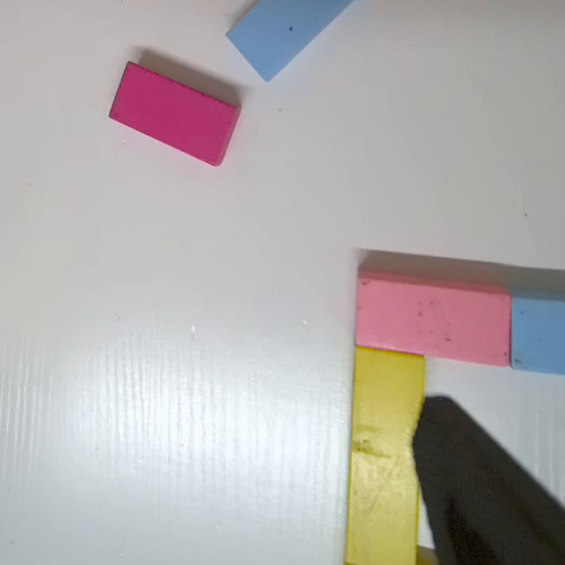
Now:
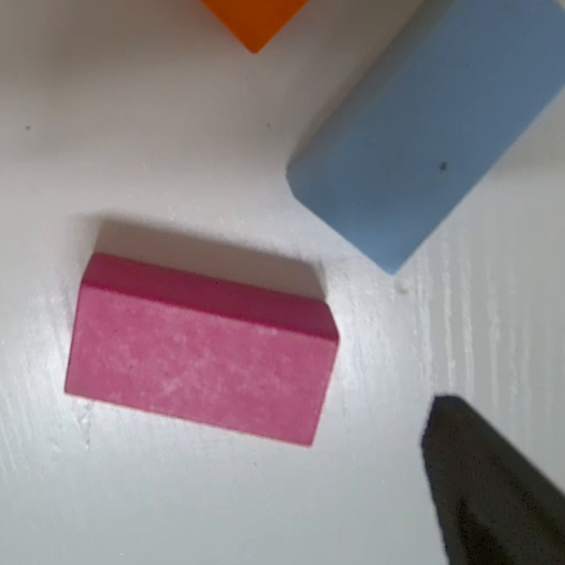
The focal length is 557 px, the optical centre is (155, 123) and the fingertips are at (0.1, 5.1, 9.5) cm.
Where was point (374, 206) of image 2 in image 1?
[259, 44]
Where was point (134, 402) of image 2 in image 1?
[137, 127]
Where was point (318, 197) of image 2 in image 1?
[235, 37]
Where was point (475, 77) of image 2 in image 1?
out of view
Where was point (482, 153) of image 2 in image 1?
[312, 26]
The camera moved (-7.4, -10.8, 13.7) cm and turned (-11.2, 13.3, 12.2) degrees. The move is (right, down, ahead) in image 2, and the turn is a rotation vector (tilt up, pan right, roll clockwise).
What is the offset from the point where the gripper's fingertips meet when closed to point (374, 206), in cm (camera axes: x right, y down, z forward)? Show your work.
In image 1: (259, 44)
Lens distortion: small
Corrected for the turn = (259, 44) rotated by (11.2, -13.3, -12.2) degrees = (99, -77)
Parallax in y = -77 − 206 = -283 px
Pixels from centre = -77 − 123 = -200 px
Depth = (focal length × move down − pixels from centre × move ahead) / parallax = (557 × (-10.8) − (-200) × 13.7) / (-283) = (-6015.6 − (-2740)) / (-283) = -3275.6 / (-283) = 11.6 cm
Right of the camera = (x − centre x) × depth / focal length = (374 − 155) × 11.6 / 557 = 4.6 cm
Down from the camera = (y − centre y) × depth / focal length = (206 − 123) × 11.6 / 557 = 1.7 cm
Offset = (right, down, depth) − fingertips = (4.6, 1.7, 11.6) − (0.1, 5.1, 9.5) = (4.5, -3.4, 2.1) cm
Is that point where the fingertips would close? no
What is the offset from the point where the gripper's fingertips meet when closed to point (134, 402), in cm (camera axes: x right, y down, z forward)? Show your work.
In image 1: (137, 127)
Lens distortion: small
Corrected for the turn = (137, 127) rotated by (11.2, -13.3, -12.2) degrees = (-7, 34)
Parallax in y = 34 − 402 = -368 px
Pixels from centre = 34 − 123 = -89 px
Depth = (focal length × move down − pixels from centre × move ahead) / parallax = (557 × (-10.8) − (-89) × 13.7) / (-368) = (-6015.6 − (-1219.3)) / (-368) = -4796.3 / (-368) = 13.0 cm
Right of the camera ≈ -0.5 cm
Down from the camera ≈ 6.1 cm
Offset = (right, down, depth) − fingertips = (-0.5, 6.1, 13.0) − (0.1, 5.1, 9.5) = (-0.6, 1.0, 3.5) cm
Is that point where the fingertips would close? no
